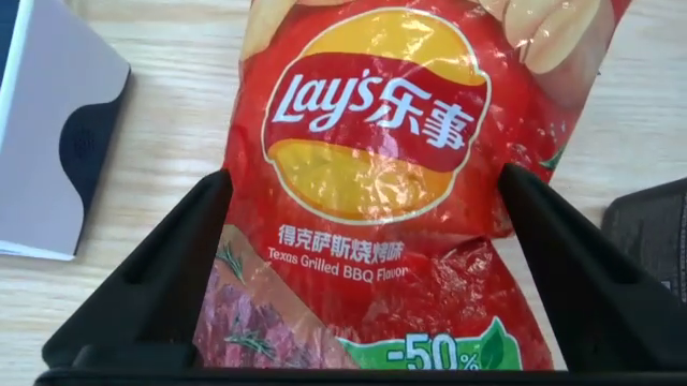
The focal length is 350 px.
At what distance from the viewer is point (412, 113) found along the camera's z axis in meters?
0.115

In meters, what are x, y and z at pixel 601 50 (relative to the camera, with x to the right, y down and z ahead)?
(0.097, -0.054, 0.131)

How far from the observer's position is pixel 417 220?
110 millimetres

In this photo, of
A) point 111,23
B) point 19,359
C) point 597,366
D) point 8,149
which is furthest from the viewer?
point 111,23

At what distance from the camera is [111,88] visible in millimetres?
185

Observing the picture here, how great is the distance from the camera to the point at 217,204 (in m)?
0.106

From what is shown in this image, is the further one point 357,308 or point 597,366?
point 357,308

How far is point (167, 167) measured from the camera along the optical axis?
189 millimetres

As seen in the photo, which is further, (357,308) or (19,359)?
(19,359)

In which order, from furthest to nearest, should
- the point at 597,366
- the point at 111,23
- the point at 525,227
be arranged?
the point at 111,23 > the point at 525,227 > the point at 597,366

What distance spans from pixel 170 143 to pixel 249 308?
0.383 feet

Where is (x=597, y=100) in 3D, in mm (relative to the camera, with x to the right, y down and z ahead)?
(147, -55, 202)

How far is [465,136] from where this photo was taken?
0.115 m

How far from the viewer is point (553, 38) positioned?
12.4 cm

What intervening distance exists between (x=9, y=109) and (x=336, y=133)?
12.7 centimetres

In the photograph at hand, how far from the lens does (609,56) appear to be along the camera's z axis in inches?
8.14

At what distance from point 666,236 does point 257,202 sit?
0.165m

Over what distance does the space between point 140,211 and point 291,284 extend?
11.5 centimetres

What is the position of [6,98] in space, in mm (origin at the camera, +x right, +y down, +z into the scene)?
(-128, -37, 131)

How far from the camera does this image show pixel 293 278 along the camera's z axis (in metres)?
0.116

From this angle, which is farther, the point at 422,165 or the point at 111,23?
the point at 111,23

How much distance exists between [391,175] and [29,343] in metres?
0.194

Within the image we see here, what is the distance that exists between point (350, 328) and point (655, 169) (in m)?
0.200
